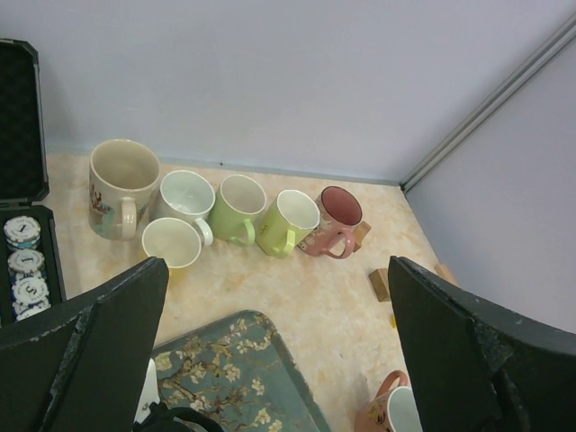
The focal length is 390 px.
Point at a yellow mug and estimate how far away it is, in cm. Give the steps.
Pixel: (170, 240)
Opposite edges: (148, 224), (190, 265)
Size in the image = √((190 − 148)² + (265 − 224)²) = 59 px
Real size ≈ 8.0 cm
Distance = focal length × real size / size in the image = 390 × 8.0 / 59 = 52.9 cm
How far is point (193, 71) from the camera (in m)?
0.631
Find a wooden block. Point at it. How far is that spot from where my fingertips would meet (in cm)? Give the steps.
Where the fingertips would meet: pixel (276, 266), depth ≈ 14.9 cm
Wooden block: pixel (374, 276), depth ≈ 78.9 cm
Forward = object depth − fingertip depth = 78.9 − 14.9 = 64.0 cm
Right of the fingertips ≈ 20.0 cm
Down from the fingertips ≈ 10.4 cm
Distance = √(forward² + right² + down²) = √(64.0² + 20.0² + 10.4²) = 67.9 cm
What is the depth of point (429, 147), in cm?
99.0
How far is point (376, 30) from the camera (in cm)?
65.9
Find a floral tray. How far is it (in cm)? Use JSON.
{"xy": [229, 373], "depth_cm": 55.6}
